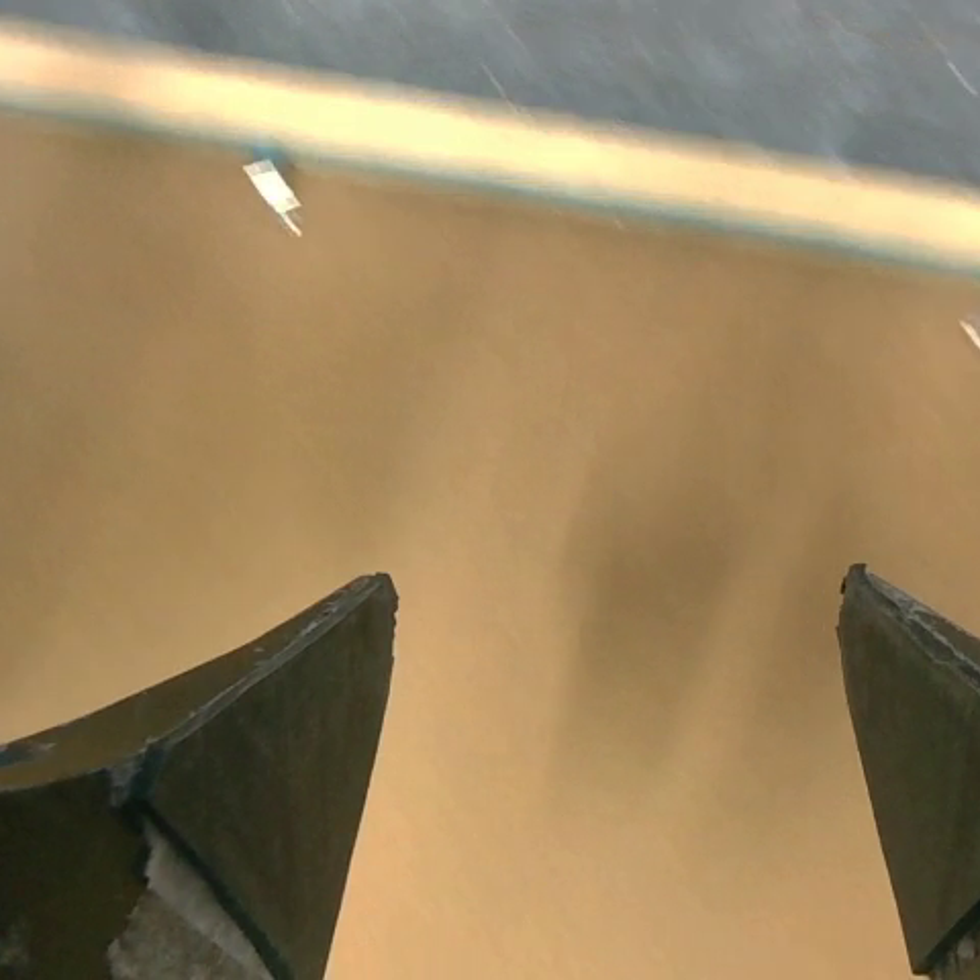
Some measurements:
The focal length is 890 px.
Laterally, the small metal clip at pixel [264, 174] lies away from the gripper tips by 4 inches left.
To be level with the small metal clip at pixel [264, 174], the gripper must still advance 5 inches.
